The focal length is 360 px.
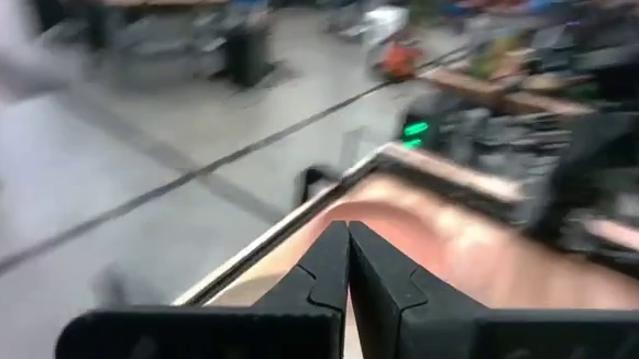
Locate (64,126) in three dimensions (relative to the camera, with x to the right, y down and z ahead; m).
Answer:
(-1.915, -0.397, 2.633)

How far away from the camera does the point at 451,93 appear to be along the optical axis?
5.392ft

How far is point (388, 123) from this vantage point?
3400 mm

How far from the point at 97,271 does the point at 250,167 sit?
1149mm

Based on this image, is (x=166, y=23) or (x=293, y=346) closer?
(x=293, y=346)

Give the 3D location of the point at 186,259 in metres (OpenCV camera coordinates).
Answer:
(-0.629, 0.379, 1.679)

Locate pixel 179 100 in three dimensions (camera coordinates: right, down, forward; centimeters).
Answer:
(-130.2, -73.9, 329.5)

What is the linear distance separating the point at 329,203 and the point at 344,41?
19.267ft

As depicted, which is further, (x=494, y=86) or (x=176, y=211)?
(x=176, y=211)

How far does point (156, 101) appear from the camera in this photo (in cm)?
323.3

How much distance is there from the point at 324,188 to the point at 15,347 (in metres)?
1.319

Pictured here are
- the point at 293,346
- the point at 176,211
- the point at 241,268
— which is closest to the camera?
the point at 293,346

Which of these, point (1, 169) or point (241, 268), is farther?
point (1, 169)

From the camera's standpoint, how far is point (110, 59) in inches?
132.70

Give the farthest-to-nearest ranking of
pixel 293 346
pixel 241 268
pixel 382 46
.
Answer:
pixel 382 46, pixel 241 268, pixel 293 346

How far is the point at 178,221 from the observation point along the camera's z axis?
190.1cm

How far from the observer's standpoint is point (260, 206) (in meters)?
2.099

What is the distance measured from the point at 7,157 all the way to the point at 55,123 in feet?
1.748

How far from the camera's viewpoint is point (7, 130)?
2490 mm

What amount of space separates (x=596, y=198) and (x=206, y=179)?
2.055m

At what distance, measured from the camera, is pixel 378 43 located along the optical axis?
488.0 cm

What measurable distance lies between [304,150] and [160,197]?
112.0 centimetres

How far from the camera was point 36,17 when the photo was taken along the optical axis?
141.90 inches
